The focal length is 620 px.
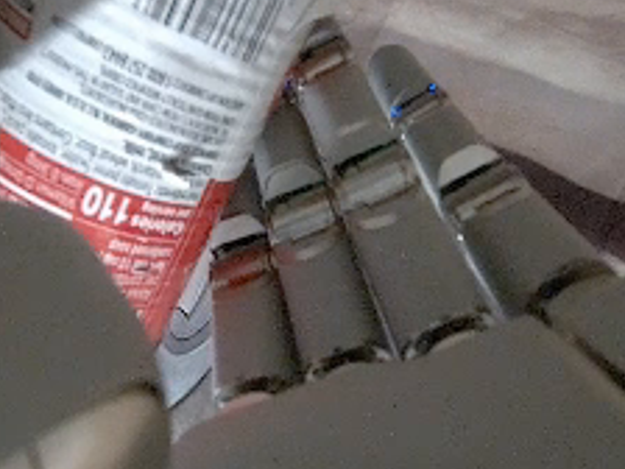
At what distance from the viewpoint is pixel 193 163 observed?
105mm

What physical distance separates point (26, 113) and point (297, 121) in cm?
5.6

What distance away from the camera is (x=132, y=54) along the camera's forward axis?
93 millimetres

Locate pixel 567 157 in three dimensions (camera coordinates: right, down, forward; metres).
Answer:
(0.186, -0.054, 0.488)

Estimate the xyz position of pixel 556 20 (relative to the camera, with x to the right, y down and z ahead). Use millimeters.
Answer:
(187, -155, 506)

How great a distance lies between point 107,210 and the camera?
0.335 feet

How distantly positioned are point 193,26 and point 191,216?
0.032 m

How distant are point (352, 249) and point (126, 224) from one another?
3.9 cm

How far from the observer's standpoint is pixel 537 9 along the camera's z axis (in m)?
0.514

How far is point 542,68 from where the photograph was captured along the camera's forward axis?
0.506 m

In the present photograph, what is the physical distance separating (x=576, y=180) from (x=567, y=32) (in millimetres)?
108

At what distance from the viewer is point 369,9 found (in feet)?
1.935

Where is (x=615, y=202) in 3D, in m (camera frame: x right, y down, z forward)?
(0.209, -0.022, 0.468)

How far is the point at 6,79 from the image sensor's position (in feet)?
0.312

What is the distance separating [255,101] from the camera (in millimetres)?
107

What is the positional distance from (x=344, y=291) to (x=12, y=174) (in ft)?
0.191

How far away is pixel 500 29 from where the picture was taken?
0.526m
